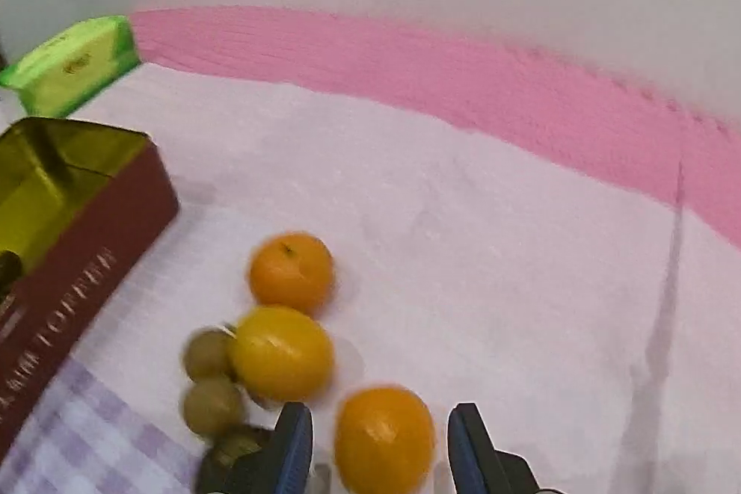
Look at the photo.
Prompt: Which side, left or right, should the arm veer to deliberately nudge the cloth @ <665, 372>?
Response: Right.

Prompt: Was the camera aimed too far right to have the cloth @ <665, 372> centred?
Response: No.

